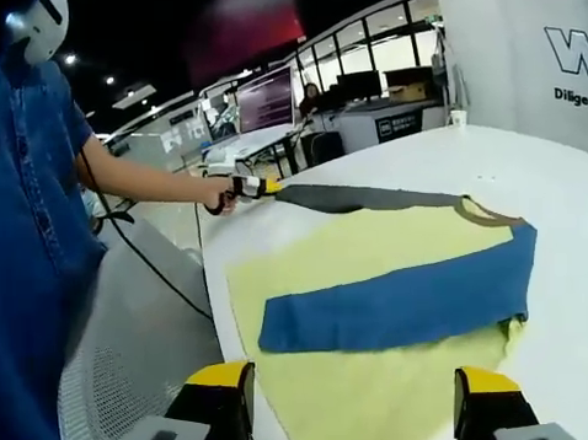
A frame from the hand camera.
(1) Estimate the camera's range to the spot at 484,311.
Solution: That's 19.8 cm.
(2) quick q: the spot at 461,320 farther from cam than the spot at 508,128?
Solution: No
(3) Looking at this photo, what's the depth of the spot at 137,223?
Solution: Close to 42.0 cm.
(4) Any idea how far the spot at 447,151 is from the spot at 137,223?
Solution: They're about 82.3 cm apart.
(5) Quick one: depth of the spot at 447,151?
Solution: It's about 68.0 cm away.
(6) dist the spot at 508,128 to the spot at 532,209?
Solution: The distance is about 235.2 cm.
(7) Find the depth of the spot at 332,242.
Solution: That's 41.9 cm.
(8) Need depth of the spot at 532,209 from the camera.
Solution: Roughly 32.1 cm from the viewpoint.
